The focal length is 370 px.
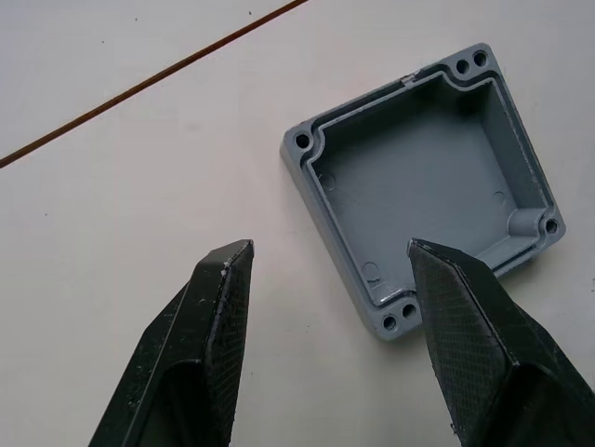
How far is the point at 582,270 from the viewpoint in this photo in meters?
0.142

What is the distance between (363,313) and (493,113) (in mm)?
85

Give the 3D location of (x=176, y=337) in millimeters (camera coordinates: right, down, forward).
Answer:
(-20, 18, 59)

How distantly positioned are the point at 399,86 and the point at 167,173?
0.270 ft

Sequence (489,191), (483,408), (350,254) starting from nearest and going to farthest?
1. (483,408)
2. (350,254)
3. (489,191)

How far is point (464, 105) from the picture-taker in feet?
0.441

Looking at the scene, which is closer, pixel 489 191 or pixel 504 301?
pixel 504 301

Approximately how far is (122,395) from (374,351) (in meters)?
0.094

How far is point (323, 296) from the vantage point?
5.04 inches

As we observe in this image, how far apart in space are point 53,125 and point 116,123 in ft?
0.065

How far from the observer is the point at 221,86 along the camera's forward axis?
126 millimetres

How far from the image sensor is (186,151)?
12.5 cm

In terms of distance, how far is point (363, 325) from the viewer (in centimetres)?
12.9

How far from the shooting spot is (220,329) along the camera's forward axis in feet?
0.208

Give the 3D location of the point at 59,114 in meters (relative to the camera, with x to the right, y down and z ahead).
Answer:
(-0.078, -0.035, 0.118)

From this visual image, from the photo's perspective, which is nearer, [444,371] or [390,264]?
[444,371]

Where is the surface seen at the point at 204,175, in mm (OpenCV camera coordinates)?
(-32, -16, 125)

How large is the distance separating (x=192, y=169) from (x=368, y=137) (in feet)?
0.204

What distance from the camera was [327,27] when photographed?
13.0 centimetres

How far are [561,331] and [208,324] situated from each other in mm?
145

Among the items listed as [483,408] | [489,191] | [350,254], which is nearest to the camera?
[483,408]

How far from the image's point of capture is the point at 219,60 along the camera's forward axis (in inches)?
4.97
